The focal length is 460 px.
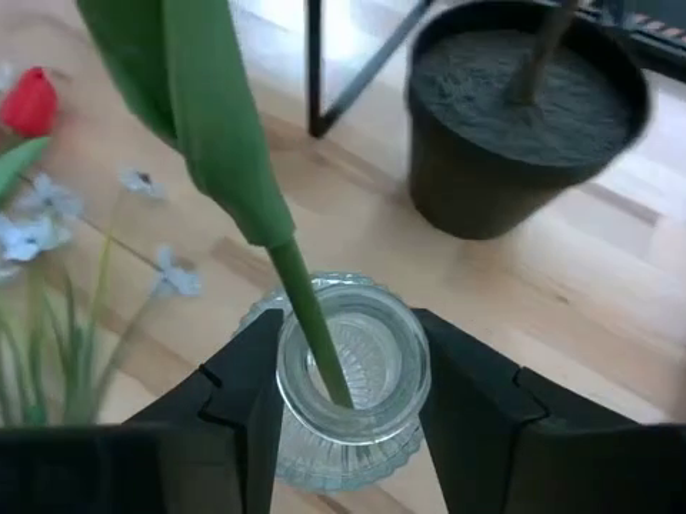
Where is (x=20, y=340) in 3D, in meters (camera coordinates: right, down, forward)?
(-0.187, 0.049, 0.257)

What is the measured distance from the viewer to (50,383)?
24.8 centimetres

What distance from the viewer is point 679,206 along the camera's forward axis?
34.0cm

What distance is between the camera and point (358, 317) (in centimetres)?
9.5

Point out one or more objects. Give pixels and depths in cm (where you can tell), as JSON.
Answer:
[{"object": "ribbed clear glass vase", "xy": [352, 374]}, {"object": "smooth green stem", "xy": [287, 271], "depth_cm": 8.1}]

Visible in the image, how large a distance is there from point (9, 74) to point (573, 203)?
0.44m

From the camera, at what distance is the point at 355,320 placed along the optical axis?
9.5cm

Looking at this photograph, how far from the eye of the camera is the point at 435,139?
0.774ft

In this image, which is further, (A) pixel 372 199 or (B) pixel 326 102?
(B) pixel 326 102

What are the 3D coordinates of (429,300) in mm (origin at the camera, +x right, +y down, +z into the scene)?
(53, 27, 293)

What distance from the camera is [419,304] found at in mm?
290

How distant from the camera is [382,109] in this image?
36.5 cm

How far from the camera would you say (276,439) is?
8.8 centimetres

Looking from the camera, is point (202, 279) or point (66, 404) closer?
point (66, 404)

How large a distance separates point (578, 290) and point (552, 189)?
9.8 centimetres

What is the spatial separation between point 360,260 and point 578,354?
0.14m

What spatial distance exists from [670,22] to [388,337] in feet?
1.56

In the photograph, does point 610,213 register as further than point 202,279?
Yes
